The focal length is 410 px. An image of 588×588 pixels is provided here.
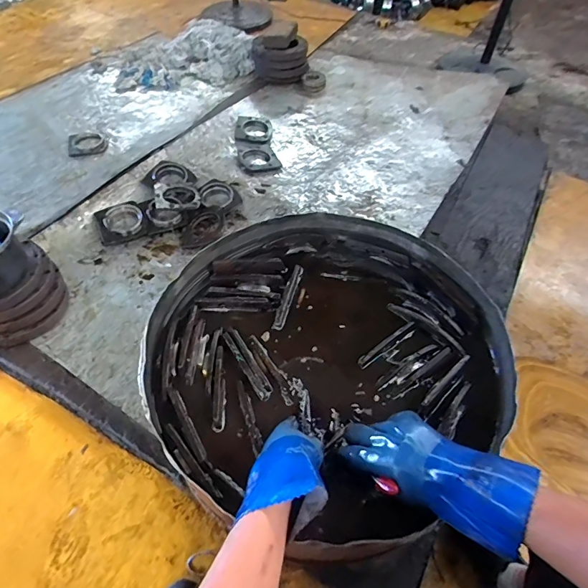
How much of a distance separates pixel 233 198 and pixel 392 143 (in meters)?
0.92

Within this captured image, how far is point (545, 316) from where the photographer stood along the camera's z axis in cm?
121.9

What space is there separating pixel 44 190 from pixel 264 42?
1223 mm

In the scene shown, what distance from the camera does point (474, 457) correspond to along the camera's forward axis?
489 mm

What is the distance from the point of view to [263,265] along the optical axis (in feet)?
2.65

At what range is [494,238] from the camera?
57.01 inches

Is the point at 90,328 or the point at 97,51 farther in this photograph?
the point at 97,51

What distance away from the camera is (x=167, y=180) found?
4.925 feet

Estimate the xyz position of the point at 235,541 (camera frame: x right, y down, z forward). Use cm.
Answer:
(-5.5, 23.5, 38.8)

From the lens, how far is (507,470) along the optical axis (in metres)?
0.47

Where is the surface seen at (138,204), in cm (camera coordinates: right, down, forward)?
(-53.5, -30.9, 140.5)

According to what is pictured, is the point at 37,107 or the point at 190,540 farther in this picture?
the point at 37,107

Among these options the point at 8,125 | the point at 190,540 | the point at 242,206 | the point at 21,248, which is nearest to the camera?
the point at 190,540

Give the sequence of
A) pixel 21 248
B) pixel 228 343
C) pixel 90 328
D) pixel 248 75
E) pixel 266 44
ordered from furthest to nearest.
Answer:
1. pixel 248 75
2. pixel 266 44
3. pixel 90 328
4. pixel 21 248
5. pixel 228 343

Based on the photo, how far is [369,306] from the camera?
0.78 m

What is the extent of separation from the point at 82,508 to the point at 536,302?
1322 mm

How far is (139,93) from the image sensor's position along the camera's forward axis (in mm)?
1973

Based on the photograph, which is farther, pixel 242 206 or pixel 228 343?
pixel 242 206

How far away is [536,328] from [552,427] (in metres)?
0.32

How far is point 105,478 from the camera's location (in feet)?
3.00

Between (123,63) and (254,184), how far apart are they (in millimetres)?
1126

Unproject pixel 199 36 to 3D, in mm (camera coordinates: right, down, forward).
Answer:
(-506, -1383, 2198)

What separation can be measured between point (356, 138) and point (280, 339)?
148.8 cm
